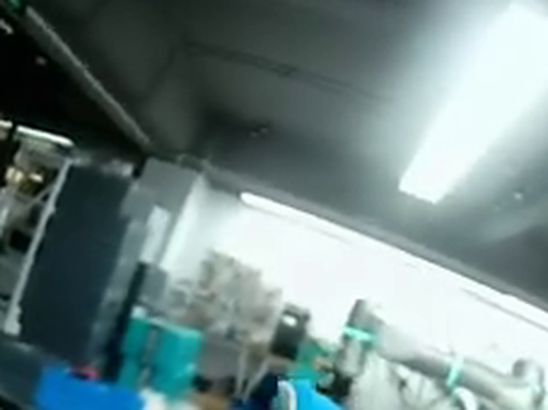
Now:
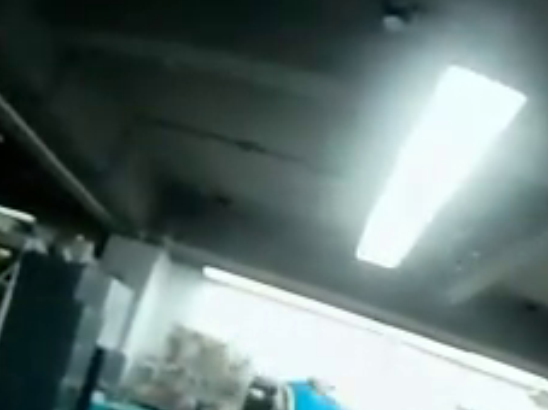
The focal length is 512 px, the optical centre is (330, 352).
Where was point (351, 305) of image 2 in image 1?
[389, 237]
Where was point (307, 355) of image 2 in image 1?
[342, 285]
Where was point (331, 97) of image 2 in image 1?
[384, 28]
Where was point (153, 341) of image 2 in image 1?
[187, 265]
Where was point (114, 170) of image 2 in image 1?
[155, 94]
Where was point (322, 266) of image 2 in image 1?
[363, 197]
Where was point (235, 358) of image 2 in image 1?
[269, 285]
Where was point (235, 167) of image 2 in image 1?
[279, 94]
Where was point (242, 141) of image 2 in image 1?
[288, 66]
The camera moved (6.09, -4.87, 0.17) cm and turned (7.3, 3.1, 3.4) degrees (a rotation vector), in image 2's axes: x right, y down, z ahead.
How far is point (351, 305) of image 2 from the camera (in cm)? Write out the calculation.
Match in image 1: (389, 237)
Lens distortion: small
Without the rotation = (389, 237) rotated by (-7.3, -3.1, -3.4) degrees = (355, 302)
Parallax in x = 355 − 351 = 4 px, too small to triangulate
Estimated depth ≈ 488.0 cm
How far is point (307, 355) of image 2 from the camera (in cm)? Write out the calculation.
Match in image 1: (342, 285)
Lens distortion: small
Without the rotation = (342, 285) rotated by (-7.3, -3.1, -3.4) degrees = (312, 351)
Parallax in x = 312 − 307 = 5 px, too small to triangulate
Estimated depth ≈ 500.3 cm
